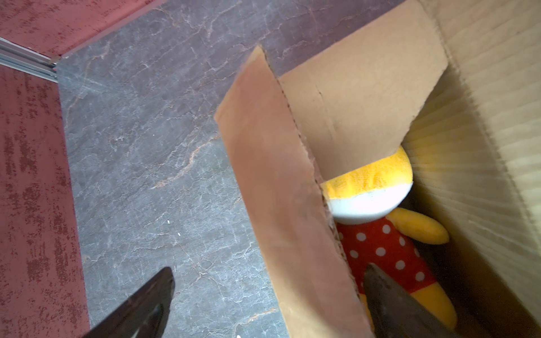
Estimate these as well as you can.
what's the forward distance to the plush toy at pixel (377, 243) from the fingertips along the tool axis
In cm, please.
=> 7.0
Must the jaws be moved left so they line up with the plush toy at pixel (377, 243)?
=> No
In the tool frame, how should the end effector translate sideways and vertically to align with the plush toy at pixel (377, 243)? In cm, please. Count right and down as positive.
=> 10.6, 5.4
